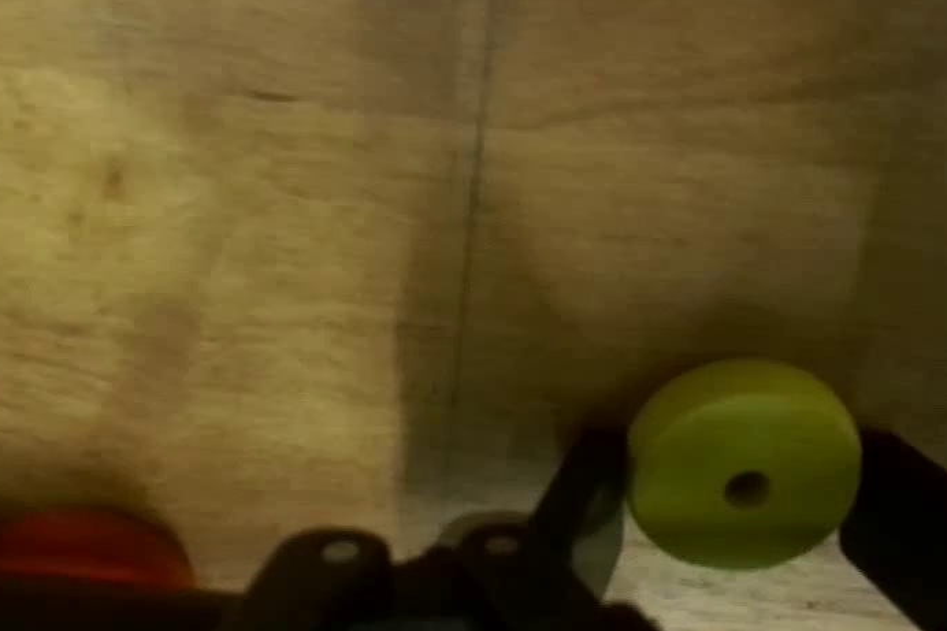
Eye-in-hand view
Does the round yellow block fit in 2 cm of space side to side? Yes or no?
No

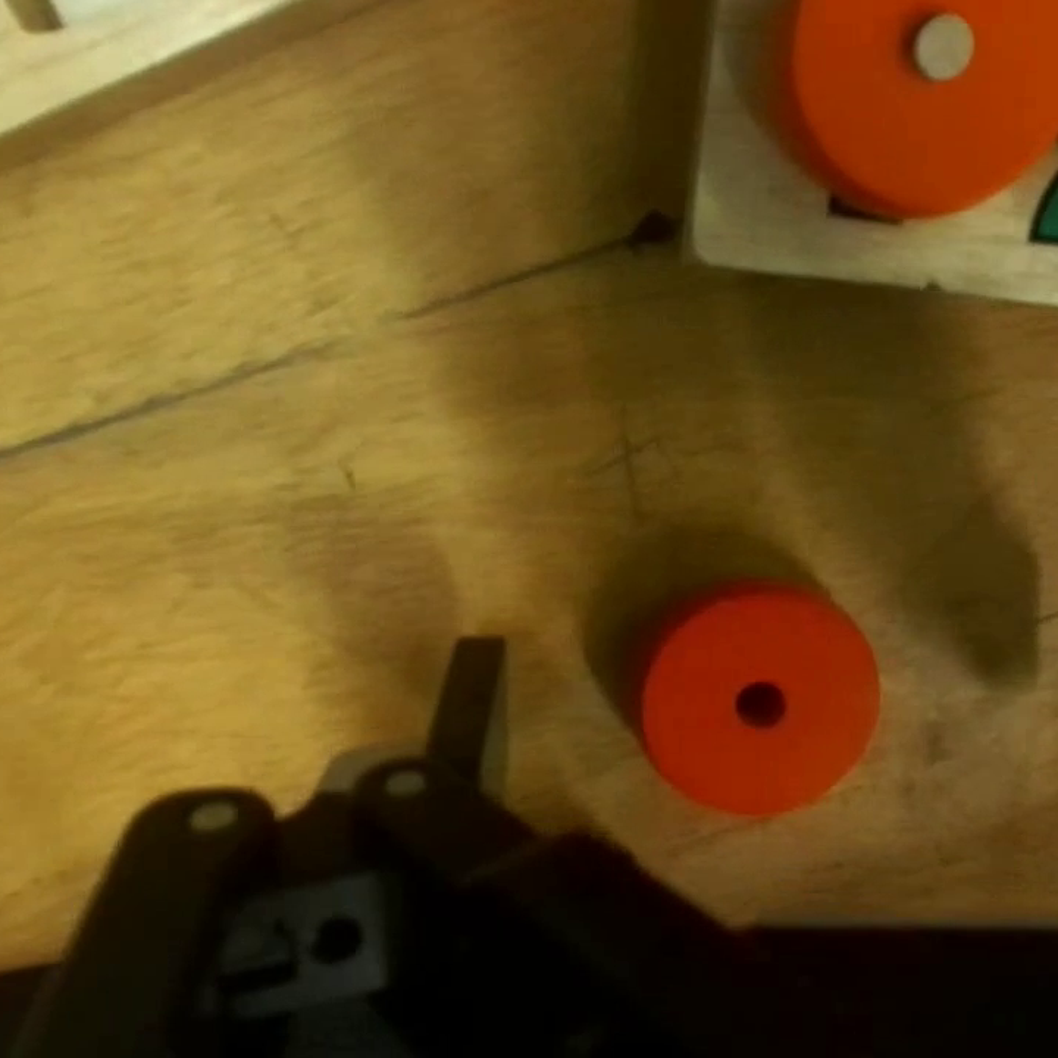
Does the red-orange disc at pixel (757, 710) fit in 4.6 cm of space side to side? Yes or no?
Yes

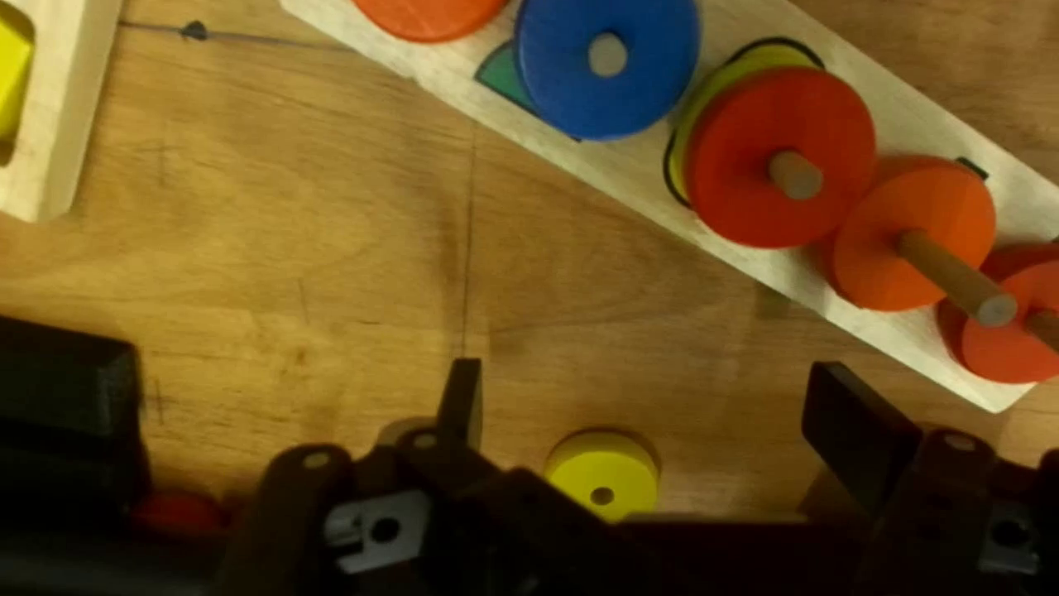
Does the orange-red disc at pixel (792, 108) fit in 5 cm of space side to side? Yes or no?
Yes

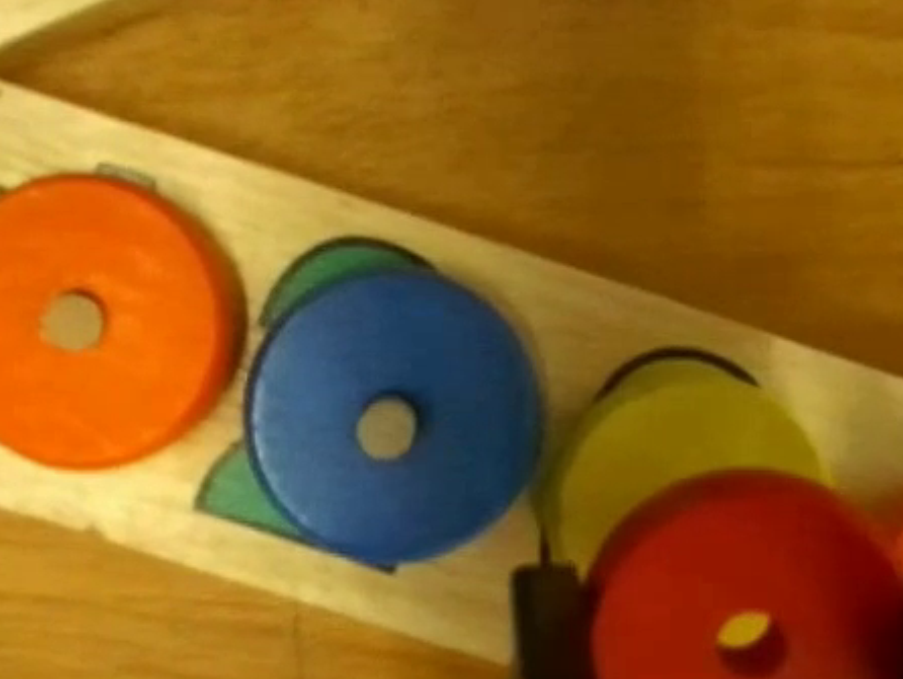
Does the blue disc at pixel (399, 337) fit in 5 cm of space side to side? Yes or no?
Yes

